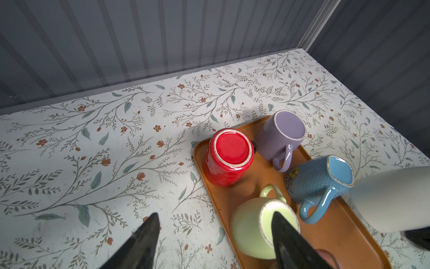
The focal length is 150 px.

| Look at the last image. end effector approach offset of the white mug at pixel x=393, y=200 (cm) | 9.4 |
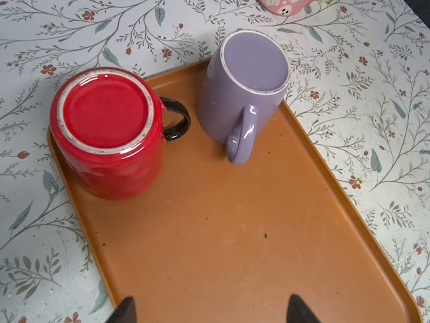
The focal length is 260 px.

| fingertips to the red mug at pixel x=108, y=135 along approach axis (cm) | 12.1 |
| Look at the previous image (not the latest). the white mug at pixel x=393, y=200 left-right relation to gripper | right |
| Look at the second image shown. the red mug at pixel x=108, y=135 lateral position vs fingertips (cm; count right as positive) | -7.4 |
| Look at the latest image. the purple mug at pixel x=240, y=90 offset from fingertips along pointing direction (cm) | 17.7 |
